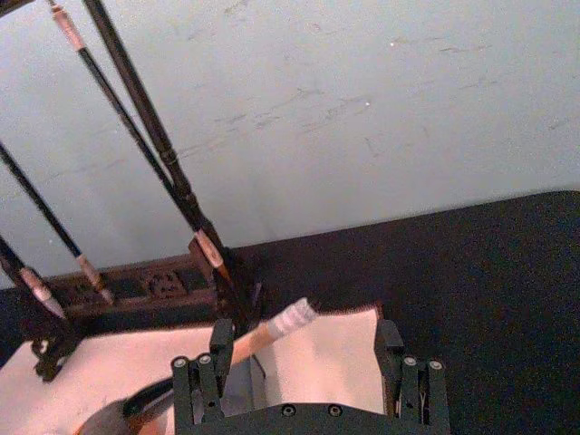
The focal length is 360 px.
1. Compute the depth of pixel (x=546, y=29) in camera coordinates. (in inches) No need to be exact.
13 inches
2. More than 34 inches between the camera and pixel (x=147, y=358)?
No
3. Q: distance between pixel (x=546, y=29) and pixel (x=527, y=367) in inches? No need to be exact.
12 inches
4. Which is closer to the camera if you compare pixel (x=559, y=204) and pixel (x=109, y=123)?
Pixel (x=559, y=204)
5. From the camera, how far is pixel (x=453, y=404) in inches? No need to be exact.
10 inches
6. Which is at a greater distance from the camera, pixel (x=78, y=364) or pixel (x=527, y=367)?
Pixel (x=78, y=364)
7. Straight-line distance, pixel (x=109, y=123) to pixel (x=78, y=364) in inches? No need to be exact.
12 inches
